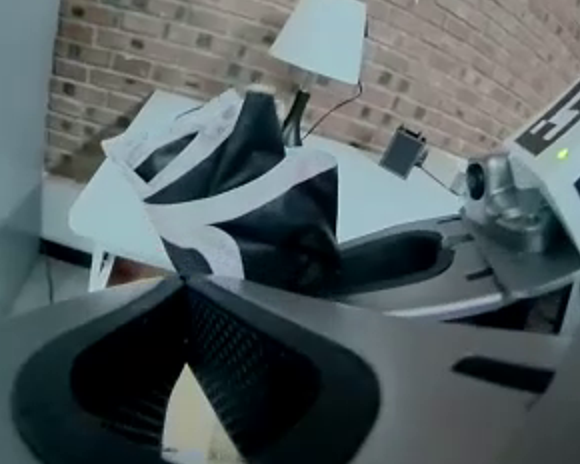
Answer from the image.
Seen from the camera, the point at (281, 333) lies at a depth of 3.3 in.
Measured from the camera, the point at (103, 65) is 24.2 in away.
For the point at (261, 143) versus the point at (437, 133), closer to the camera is the point at (261, 143).
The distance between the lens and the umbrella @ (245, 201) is 4.5 in.
